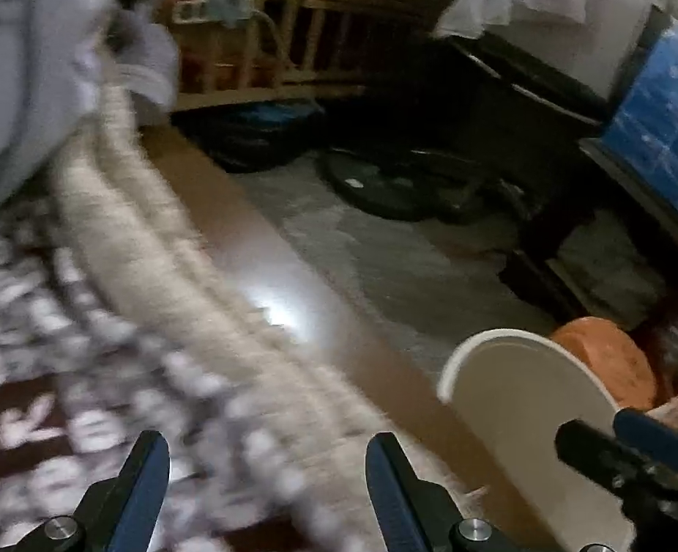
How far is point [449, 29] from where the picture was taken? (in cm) 89.6 cm
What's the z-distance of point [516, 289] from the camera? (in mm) 1126 mm
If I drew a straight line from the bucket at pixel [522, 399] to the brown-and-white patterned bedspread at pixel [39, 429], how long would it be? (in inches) 19.0 in
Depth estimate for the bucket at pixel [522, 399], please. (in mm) 485 mm
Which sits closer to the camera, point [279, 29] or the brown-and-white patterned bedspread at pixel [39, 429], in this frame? The brown-and-white patterned bedspread at pixel [39, 429]
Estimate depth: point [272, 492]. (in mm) 154 mm
